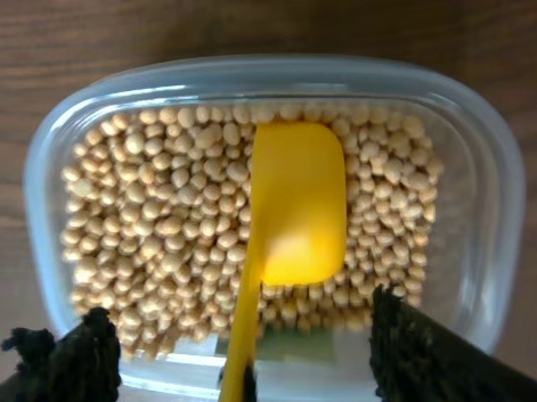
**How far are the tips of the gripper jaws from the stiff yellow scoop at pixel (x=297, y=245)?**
Approx. 38mm

